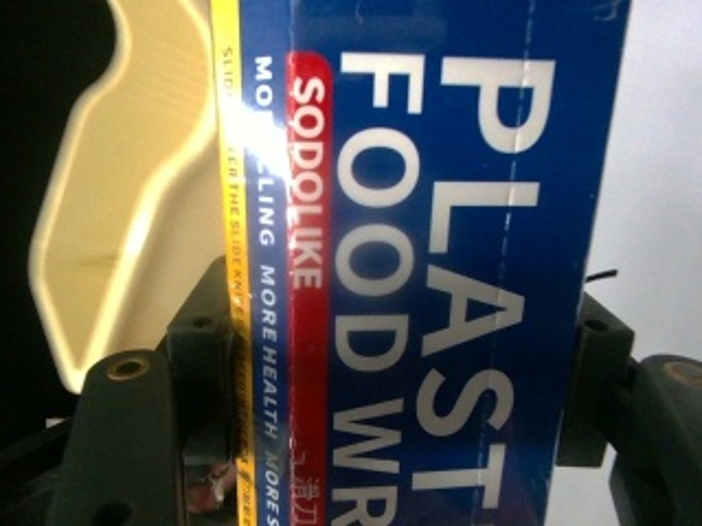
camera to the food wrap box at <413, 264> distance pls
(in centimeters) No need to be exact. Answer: 7 centimeters.
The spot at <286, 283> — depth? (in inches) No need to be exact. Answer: 3 inches.
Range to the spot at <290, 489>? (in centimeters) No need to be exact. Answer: 8 centimeters.
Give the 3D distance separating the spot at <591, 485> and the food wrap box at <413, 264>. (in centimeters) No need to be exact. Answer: 22 centimeters.
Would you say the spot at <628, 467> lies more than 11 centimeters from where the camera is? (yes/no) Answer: No.
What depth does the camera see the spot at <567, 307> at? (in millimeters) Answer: 73 millimeters.
